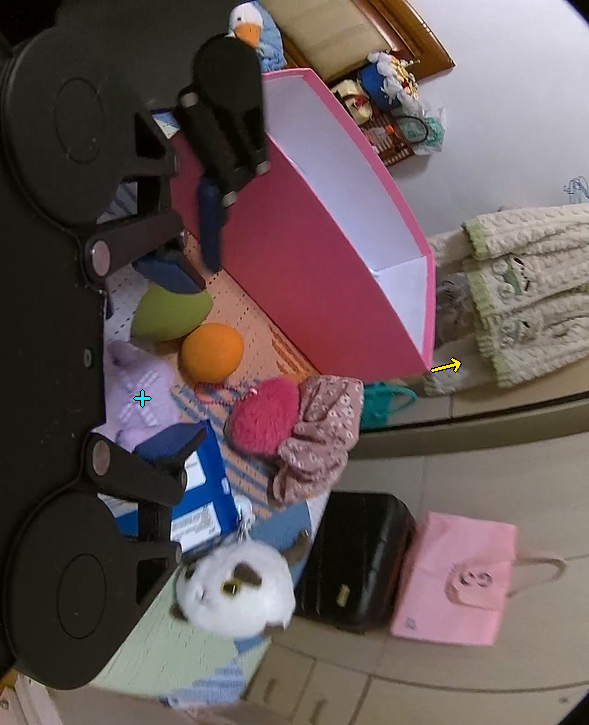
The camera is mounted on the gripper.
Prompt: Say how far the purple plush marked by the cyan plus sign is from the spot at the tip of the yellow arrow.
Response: 119.5 cm.

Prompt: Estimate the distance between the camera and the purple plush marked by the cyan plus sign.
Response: 17.3 cm.

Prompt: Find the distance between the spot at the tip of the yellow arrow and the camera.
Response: 110.6 cm.

